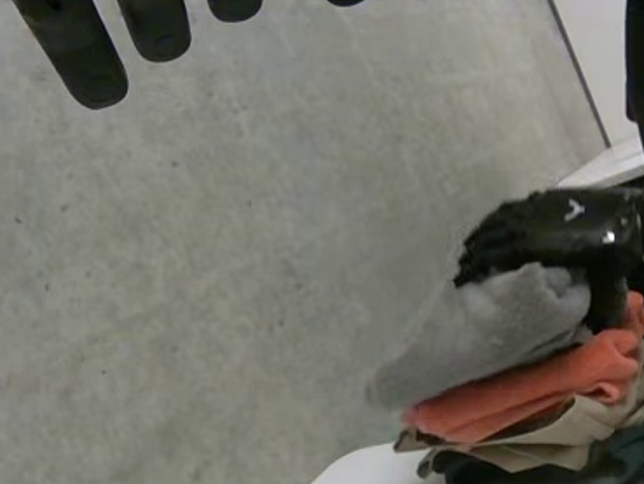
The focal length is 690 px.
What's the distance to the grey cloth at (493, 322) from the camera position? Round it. approximately 53 cm
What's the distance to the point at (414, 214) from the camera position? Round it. approximately 135 cm
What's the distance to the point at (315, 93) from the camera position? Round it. approximately 122 cm
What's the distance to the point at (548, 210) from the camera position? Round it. approximately 57 cm
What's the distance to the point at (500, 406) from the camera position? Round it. approximately 54 cm
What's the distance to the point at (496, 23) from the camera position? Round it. approximately 206 cm
